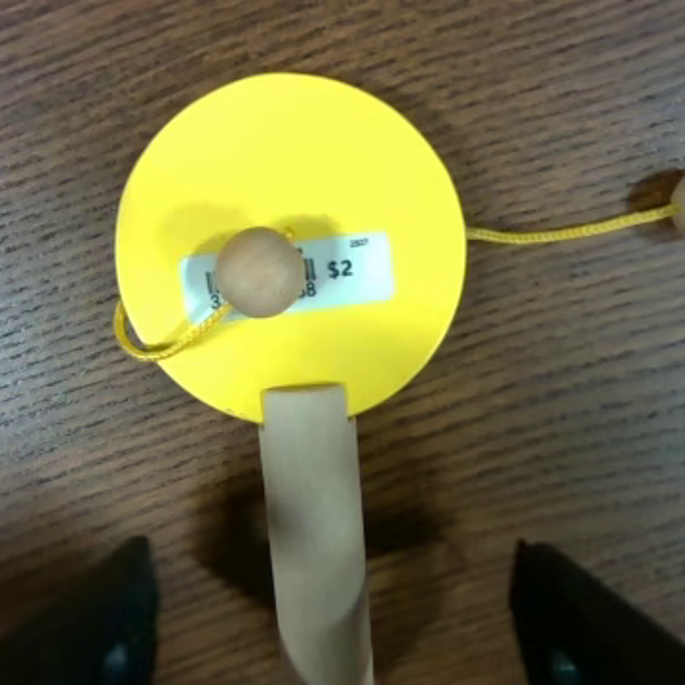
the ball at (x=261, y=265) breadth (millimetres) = 11
